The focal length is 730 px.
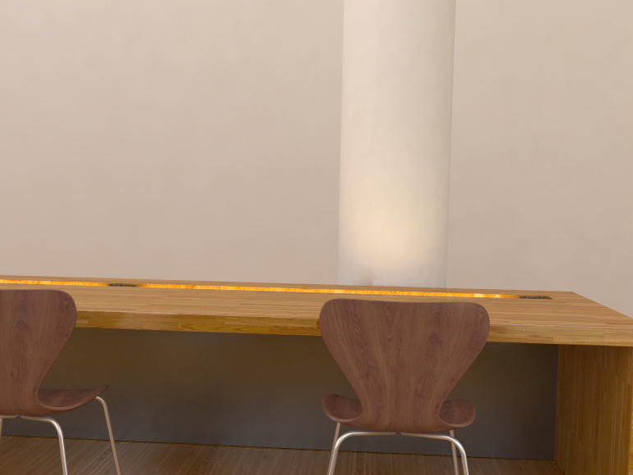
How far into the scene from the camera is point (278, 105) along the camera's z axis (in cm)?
440

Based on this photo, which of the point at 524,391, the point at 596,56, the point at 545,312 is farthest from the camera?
the point at 596,56

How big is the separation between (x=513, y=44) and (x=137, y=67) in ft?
7.40

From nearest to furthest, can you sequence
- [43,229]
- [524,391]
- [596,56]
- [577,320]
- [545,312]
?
[577,320] → [545,312] → [524,391] → [596,56] → [43,229]

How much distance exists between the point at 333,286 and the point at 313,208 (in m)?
1.85

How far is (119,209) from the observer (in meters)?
4.51

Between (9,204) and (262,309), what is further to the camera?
(9,204)

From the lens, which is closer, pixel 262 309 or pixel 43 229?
pixel 262 309

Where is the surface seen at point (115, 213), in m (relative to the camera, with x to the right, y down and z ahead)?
(-1.25, -0.15, 4.51)

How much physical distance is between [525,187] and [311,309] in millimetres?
2666

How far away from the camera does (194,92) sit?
4438mm

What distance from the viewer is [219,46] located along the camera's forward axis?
14.5ft

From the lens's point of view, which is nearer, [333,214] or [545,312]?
[545,312]

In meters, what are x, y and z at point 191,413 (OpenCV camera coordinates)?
(-0.46, 0.65, 2.68)

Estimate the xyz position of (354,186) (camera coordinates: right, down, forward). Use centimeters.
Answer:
(14, -19, 272)

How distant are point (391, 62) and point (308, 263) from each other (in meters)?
2.00

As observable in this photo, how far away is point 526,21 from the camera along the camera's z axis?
4.27 metres

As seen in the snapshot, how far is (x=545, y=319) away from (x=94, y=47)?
3.49 meters

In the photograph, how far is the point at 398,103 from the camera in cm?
263

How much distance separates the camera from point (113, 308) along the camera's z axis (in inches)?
77.8

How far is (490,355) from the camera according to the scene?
2587 mm

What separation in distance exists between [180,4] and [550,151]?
2.38m

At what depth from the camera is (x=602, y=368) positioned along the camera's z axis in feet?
6.85
